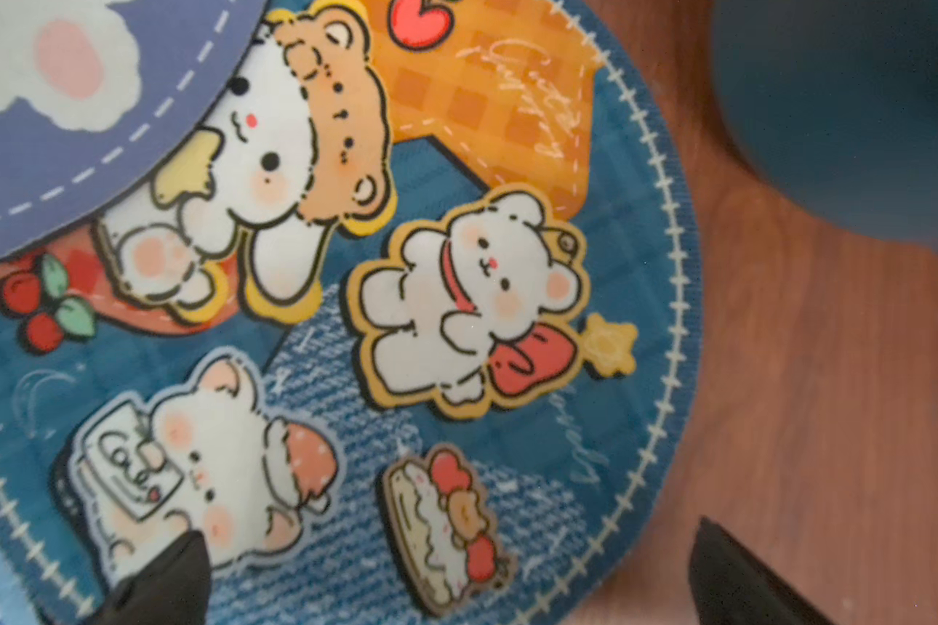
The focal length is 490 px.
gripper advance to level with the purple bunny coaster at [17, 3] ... 7.4 centimetres
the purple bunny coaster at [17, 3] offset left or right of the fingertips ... left by 10.9 centimetres
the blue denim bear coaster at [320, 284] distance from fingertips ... 5.9 centimetres
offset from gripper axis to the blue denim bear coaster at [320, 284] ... left by 3.2 centimetres; up by 3.1 centimetres
